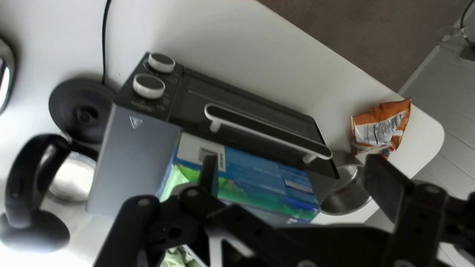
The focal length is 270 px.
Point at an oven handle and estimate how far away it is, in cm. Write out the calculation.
Location: (221, 116)
Edges: (205, 115), (330, 159)
Size in pixels = √((330 - 205)² + (159 - 115)²) = 133 px
Actual size ≈ 19.2 cm
Distance = focal length · actual size / size in pixels = 270 · 19.2 / 133 = 39.0 cm
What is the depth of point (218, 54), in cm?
50.8
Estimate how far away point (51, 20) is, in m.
0.457
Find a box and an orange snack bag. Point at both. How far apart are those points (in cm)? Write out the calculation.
Box: pixel (262, 184), depth ≈ 33.3 cm
Orange snack bag: pixel (378, 126), depth ≈ 57.6 cm
Difference in the image plane ≈ 27.7 cm
Depth difference = 57.6 - 33.3 = 24.3 cm
Distance = √(difference in the image plane² + depth difference²) = √(27.7² + 24.3²) = 36.8 cm
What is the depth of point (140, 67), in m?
0.428
